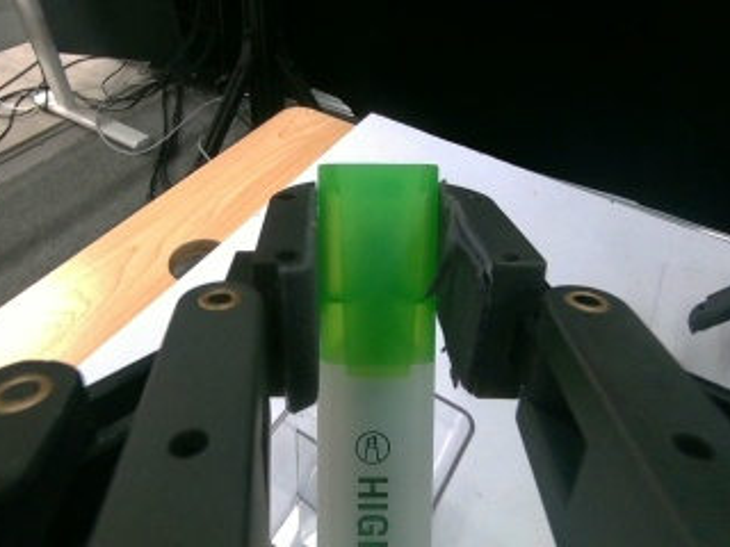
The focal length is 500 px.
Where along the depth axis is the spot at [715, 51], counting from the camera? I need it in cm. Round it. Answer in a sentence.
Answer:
From the lens, the spot at [715, 51] is about 79 cm away.
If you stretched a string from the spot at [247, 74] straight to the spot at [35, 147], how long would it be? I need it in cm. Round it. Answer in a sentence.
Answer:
A string stretched from the spot at [247, 74] to the spot at [35, 147] would measure 69 cm.
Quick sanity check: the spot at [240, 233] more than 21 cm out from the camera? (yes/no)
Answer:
yes
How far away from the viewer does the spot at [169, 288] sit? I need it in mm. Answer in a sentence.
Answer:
The spot at [169, 288] appears at a camera distance of 341 mm.
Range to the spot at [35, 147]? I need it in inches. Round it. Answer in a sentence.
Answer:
The z-distance from the camera to the spot at [35, 147] is 56 in.
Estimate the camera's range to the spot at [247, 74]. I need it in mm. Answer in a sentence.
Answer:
From where the picture was taken, the spot at [247, 74] is about 1314 mm away.
